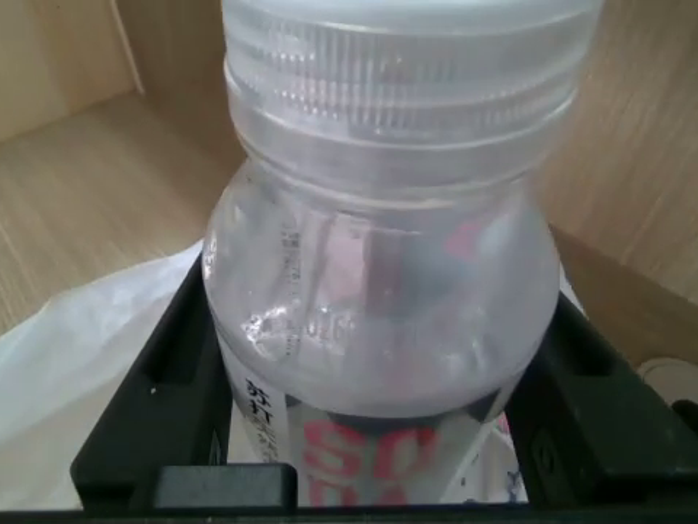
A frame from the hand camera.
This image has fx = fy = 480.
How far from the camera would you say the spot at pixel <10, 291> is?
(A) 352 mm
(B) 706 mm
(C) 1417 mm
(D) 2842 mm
A
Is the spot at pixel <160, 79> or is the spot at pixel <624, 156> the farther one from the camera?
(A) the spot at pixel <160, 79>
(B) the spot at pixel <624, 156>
A
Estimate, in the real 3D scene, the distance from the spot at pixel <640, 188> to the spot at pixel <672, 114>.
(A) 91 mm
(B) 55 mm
B
